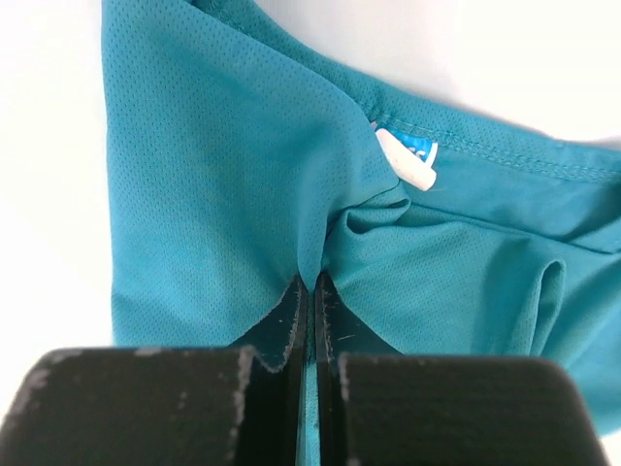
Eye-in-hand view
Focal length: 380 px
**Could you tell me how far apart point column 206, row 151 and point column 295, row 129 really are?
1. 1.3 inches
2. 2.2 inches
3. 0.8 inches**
1

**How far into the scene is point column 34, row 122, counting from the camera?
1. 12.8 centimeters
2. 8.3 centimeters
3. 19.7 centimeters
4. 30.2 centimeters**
1

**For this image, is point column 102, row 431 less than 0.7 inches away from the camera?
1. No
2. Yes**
1

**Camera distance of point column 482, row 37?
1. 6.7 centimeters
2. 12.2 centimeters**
2

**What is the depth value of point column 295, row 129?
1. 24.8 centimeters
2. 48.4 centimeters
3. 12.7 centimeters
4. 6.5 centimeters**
3

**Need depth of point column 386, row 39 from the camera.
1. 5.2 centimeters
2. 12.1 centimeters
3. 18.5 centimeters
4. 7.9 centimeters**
2

